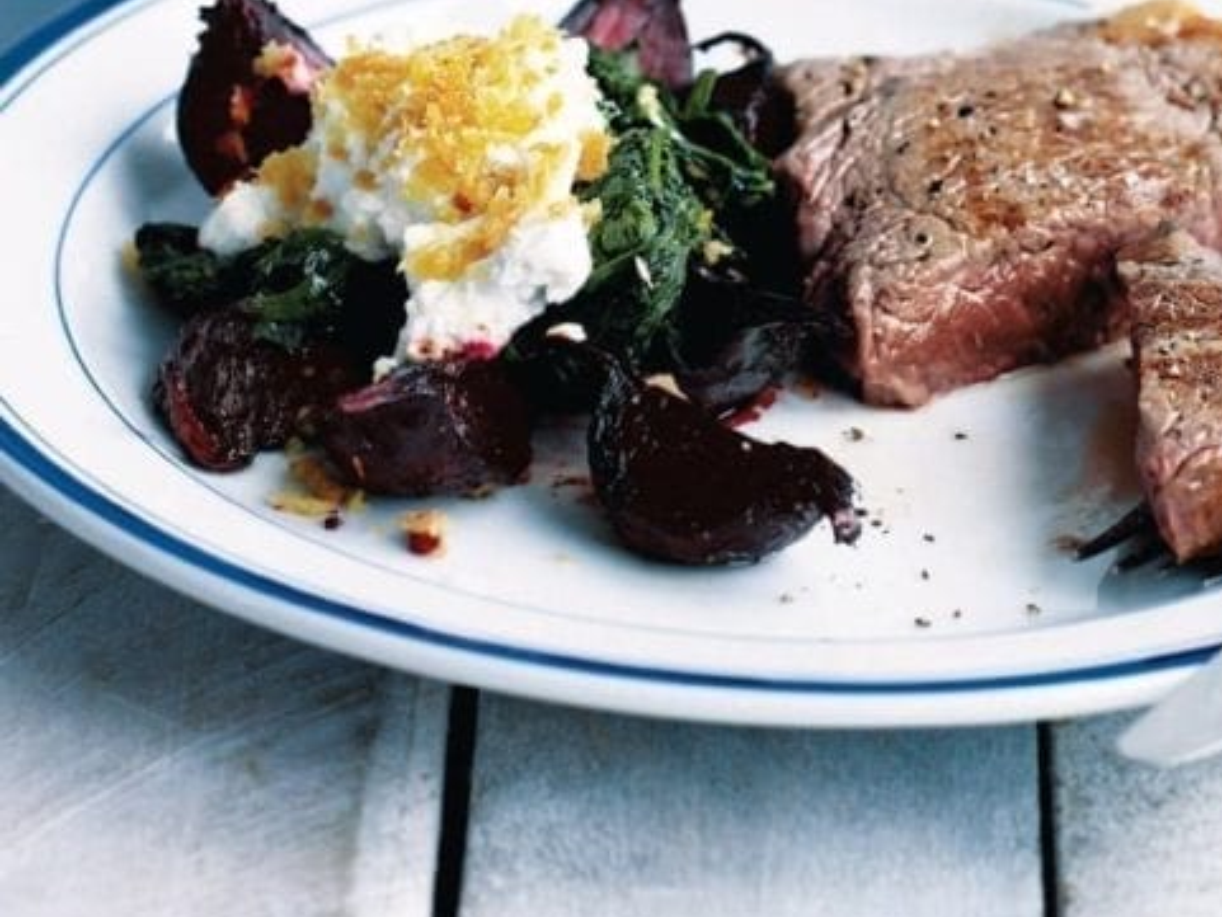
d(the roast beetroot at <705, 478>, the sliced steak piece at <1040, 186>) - 10.2 cm
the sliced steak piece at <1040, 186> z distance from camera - 82.7 cm
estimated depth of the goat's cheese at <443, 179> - 77.5 cm
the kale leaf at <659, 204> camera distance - 80.4 cm
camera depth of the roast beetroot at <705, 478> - 74.7 cm
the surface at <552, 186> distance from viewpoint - 78.3 cm
